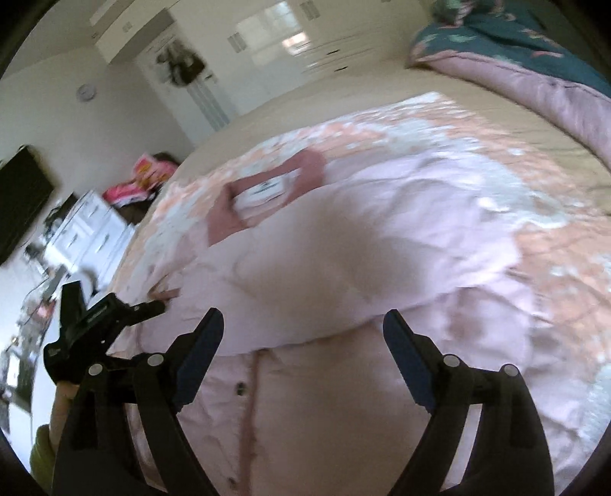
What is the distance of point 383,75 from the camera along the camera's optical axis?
0.804 metres

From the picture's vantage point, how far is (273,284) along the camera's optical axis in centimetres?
21.5

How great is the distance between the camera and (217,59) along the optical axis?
1676 mm

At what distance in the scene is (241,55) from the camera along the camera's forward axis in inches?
65.97

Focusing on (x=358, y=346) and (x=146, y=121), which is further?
(x=146, y=121)

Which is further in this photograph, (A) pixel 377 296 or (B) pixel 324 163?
(B) pixel 324 163

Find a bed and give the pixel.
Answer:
(439, 92)

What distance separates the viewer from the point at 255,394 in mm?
176

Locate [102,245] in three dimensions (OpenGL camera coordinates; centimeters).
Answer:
(-131.4, 3.7, -110.3)

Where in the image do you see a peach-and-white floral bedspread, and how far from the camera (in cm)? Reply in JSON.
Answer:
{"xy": [382, 130], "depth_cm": 40.5}

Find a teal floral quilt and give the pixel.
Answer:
(516, 42)

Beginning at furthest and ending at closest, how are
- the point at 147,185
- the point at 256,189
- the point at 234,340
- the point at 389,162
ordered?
the point at 147,185 > the point at 256,189 > the point at 389,162 > the point at 234,340

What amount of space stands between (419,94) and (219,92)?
279.6cm

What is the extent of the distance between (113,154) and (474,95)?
2.639m

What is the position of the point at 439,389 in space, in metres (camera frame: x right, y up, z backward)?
(0.044, -0.045, -0.057)

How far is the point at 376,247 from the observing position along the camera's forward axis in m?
0.190

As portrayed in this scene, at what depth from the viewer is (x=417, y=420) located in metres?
0.111

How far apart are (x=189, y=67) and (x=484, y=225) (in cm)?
329.3

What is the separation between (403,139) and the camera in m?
0.365

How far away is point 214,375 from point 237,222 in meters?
0.233
